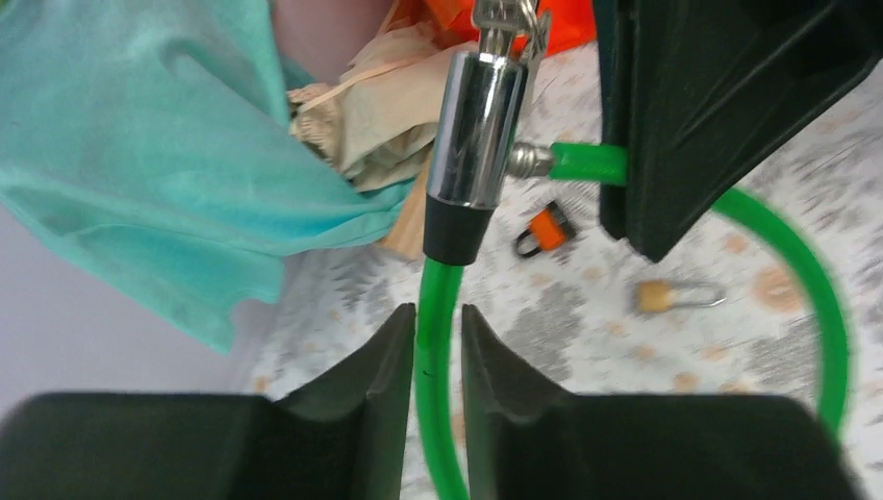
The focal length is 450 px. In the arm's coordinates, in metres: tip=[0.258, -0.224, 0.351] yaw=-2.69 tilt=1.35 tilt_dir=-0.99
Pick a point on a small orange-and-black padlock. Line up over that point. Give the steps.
Small orange-and-black padlock: pixel (550, 229)
Spot straight below the gripper: (618, 409)
Gap right in the picture ≈ -0.039 m
Gap up in the picture ≈ 0.188 m
Picture right, in the arm's axes = (cos(yaw), sin(yaw)) = (cos(-2.69), sin(-2.69)) = (-0.900, -0.436)
Picture up, in the arm's axes = (-sin(yaw), cos(yaw)) = (0.436, -0.900)
Move = gap right · picture right + gap up · picture up = -0.039 · (-0.900, -0.436) + 0.188 · (0.436, -0.900) = (0.117, -0.152) m
Target = tip + move = (0.258, -0.224) + (0.117, -0.152) = (0.375, -0.376) m
Length of the move = √(0.117² + (-0.152)²) = 0.192 m
Lined up before the move (within 0.02 m)? 0.192 ≥ 0.02, so no
